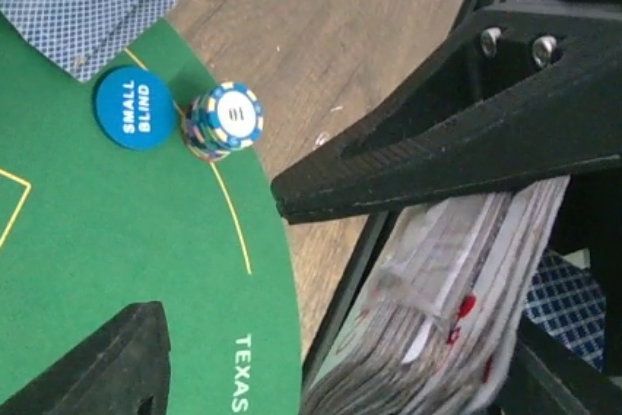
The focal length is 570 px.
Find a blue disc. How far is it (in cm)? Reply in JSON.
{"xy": [135, 105], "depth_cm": 32.7}
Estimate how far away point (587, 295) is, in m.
0.138
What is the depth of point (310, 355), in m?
0.389
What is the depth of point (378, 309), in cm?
8.3
